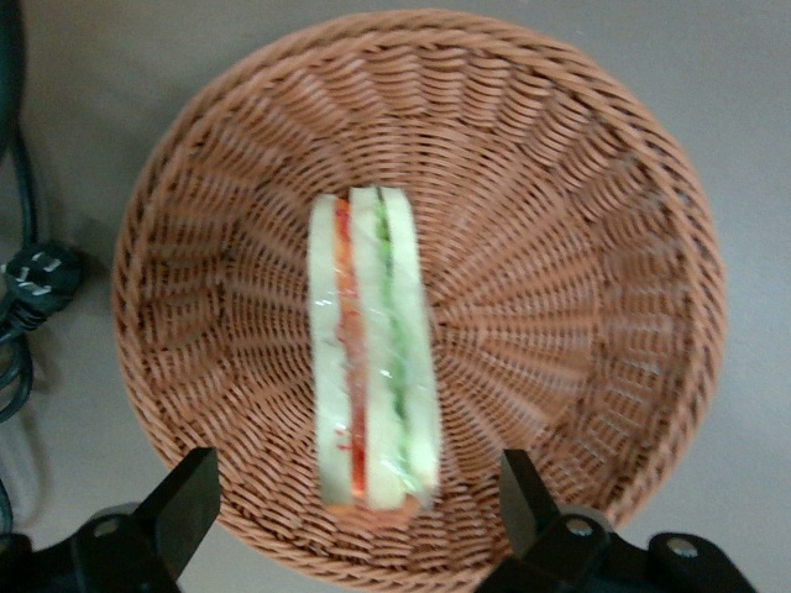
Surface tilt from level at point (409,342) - 48°
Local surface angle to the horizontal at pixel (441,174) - 2°
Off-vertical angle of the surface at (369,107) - 33°
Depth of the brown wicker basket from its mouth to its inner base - 2 inches
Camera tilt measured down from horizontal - 77°
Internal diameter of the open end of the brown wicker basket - 11 inches
